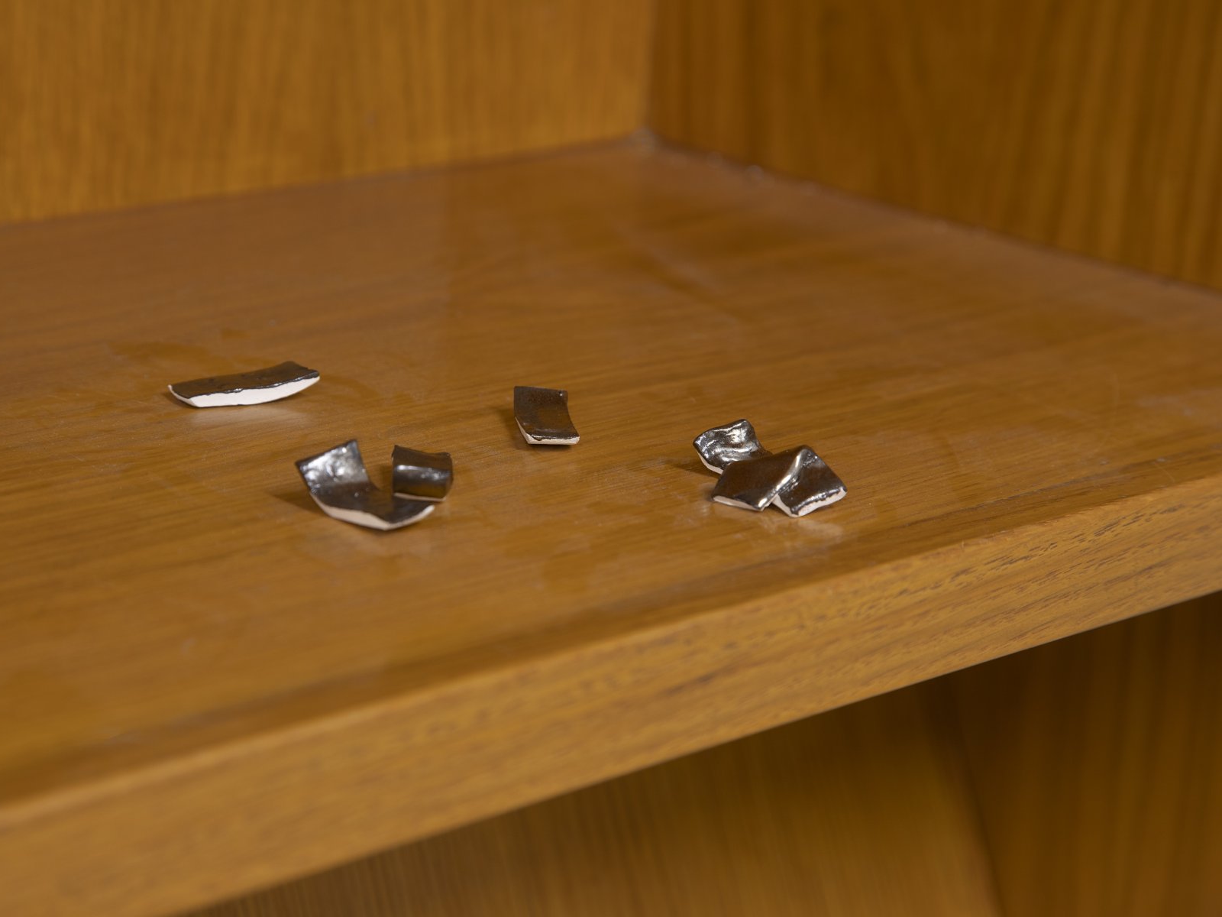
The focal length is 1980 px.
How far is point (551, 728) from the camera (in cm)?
63.8
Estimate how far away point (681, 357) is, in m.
0.881
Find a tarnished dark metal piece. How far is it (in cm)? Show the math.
Location: (246, 387)
Edge pixels: (173, 395), (319, 376)
Span in the image = sqrt((319 - 173)^2 + (395 - 376)^2) = 147 px
Actual span ≈ 6.0 cm
Depth = focal length * actual span / span in the image = 1980 * 6.0 / 147 = 80.8 cm
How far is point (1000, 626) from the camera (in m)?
0.722
